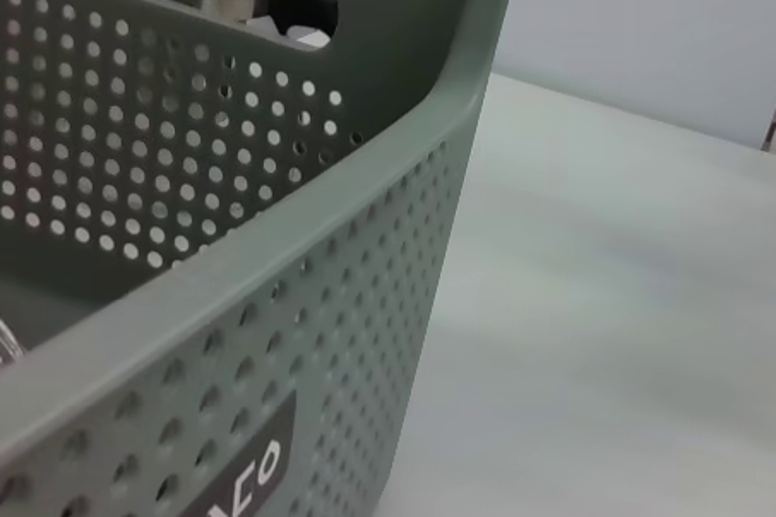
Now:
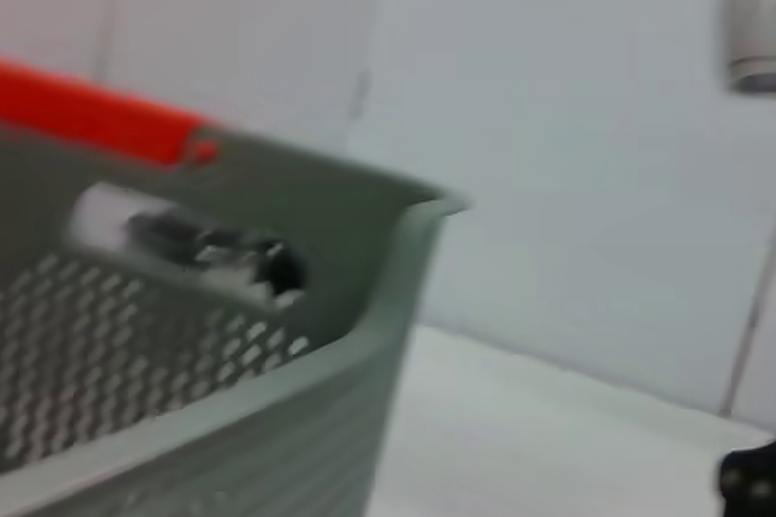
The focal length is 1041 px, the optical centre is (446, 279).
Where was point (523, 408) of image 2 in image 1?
[547, 147]
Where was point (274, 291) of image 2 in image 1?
[278, 28]
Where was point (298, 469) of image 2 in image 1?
[376, 267]
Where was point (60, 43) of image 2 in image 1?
out of view
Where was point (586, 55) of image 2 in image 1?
out of view
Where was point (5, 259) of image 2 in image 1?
out of view
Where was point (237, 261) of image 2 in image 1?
out of view
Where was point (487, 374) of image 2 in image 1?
[504, 109]
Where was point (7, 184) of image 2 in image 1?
out of view
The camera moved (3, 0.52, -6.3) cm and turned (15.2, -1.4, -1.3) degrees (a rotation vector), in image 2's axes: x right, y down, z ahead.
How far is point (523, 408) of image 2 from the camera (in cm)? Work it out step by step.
Match in image 1: (547, 147)
Lens distortion: small
Without the rotation = (547, 147) rotated by (-15.2, 1.4, 1.3) degrees = (573, 427)
Parallax in x = 573 − 523 = 50 px
Pixels from centre = 573 − 446 = 127 px
Depth = (focal length × move right − pixels from centre × move ahead) / parallax = (1041 × 3 − 127 × (-6.3)) / 50 = (3123 − (-800.1)) / 50 = 3923.1 / 50 = 78.5 cm
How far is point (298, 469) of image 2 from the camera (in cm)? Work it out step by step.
Match in image 1: (376, 267)
Lens distortion: small
Without the rotation = (376, 267) rotated by (-15.2, 1.4, 1.3) degrees = (397, 547)
Parallax in x = 397 − 298 = 99 px
Pixels from centre = 397 − 446 = -49 px
Depth = (focal length × move right − pixels from centre × move ahead) / parallax = (1041 × 3 − (-49) × (-6.3)) / 99 = (3123 − 308.7) / 99 = 2814.3 / 99 = 28.4 cm
